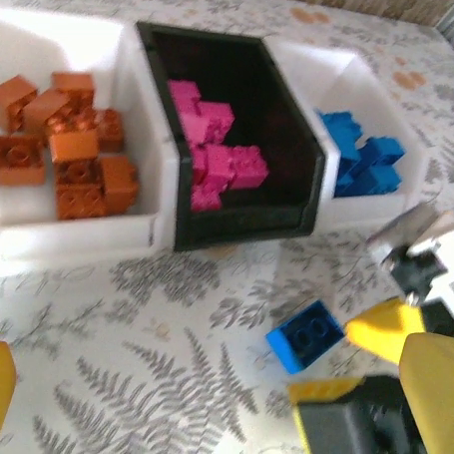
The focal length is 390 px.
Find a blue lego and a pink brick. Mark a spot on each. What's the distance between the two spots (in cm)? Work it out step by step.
Blue lego: at (311, 331), depth ≈ 27.4 cm
Pink brick: at (247, 162), depth ≈ 33.8 cm
Offset in the image plane ≈ 13.4 cm
Depth offset = 33.8 − 27.4 = 6.4 cm
Total distance = √(offset in the image plane² + depth offset²) = √(13.4² + 6.4²) = 14.8 cm
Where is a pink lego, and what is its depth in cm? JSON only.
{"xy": [206, 197], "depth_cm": 30.6}
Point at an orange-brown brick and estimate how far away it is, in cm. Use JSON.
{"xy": [8, 99], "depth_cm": 28.2}
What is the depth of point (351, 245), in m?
0.362
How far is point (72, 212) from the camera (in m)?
0.261
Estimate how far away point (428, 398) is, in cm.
8.3
